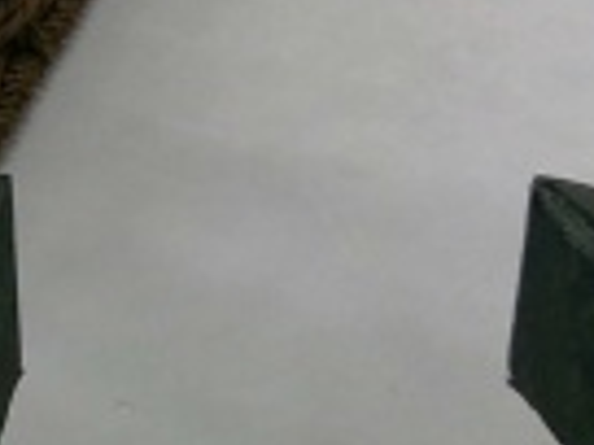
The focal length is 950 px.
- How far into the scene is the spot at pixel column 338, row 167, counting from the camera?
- Somewhere near 18.4 centimeters.
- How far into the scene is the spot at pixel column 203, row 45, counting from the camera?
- Somewhere near 20.6 centimeters.
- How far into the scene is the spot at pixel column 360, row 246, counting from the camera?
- Somewhere near 17.2 centimeters.
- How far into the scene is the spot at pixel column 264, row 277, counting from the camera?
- Somewhere near 16.6 centimeters.
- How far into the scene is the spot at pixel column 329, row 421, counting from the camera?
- Somewhere near 15.0 centimeters.
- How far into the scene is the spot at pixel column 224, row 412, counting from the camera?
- Somewhere near 14.9 centimeters.
